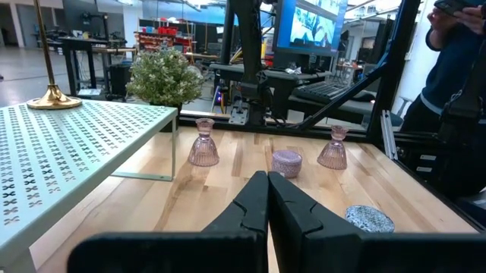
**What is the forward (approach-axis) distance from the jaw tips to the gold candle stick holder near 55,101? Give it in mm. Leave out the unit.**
256

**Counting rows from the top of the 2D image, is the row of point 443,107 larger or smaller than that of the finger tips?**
smaller

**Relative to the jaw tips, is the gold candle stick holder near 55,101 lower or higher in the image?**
higher

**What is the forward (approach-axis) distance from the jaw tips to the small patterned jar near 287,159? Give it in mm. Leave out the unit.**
319

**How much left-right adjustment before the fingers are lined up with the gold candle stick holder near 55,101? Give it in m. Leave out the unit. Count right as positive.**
-0.289

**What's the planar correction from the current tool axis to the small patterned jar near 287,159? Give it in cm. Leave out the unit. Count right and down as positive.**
+6.7, +13.6

